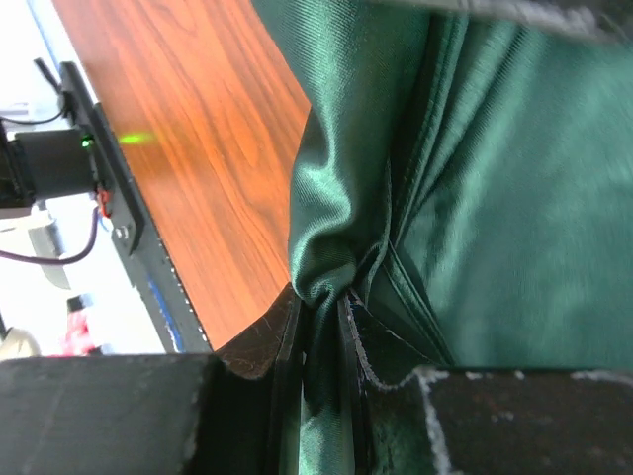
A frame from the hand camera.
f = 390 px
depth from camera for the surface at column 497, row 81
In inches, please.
The range from the camera to the surface at column 497, row 81 is 3.9 in.
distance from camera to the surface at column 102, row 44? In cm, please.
The surface at column 102, row 44 lies at roughly 32.2 cm from the camera.
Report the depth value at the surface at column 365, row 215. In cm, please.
The surface at column 365, row 215 lies at roughly 11.7 cm from the camera.
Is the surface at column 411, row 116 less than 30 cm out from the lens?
Yes.
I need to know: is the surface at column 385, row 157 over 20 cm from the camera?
No.
